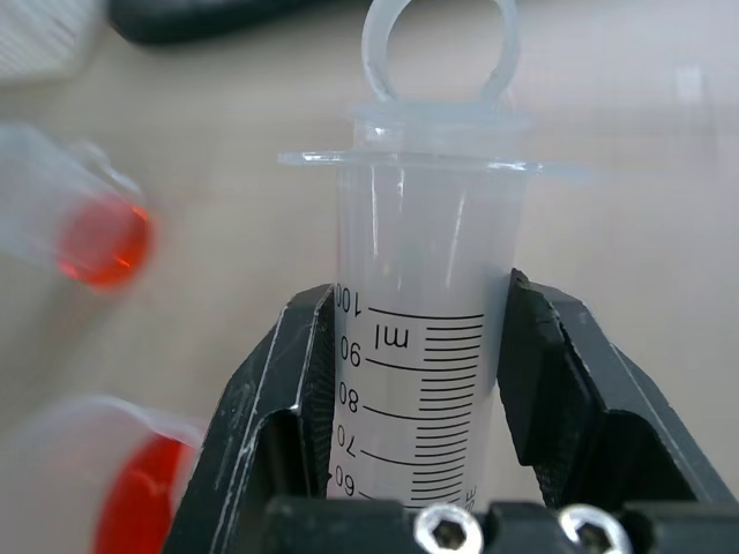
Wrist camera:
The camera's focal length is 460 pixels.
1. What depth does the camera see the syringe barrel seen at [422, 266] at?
approximately 7.8 cm
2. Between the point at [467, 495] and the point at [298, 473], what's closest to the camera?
the point at [298, 473]
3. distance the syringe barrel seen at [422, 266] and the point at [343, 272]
approximately 1.6 cm
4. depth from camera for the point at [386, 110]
approximately 8.0 cm
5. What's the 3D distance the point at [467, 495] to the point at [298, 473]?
approximately 4.7 cm
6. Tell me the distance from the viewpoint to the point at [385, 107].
approximately 8.0 cm
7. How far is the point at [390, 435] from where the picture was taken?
approximately 8.8 cm
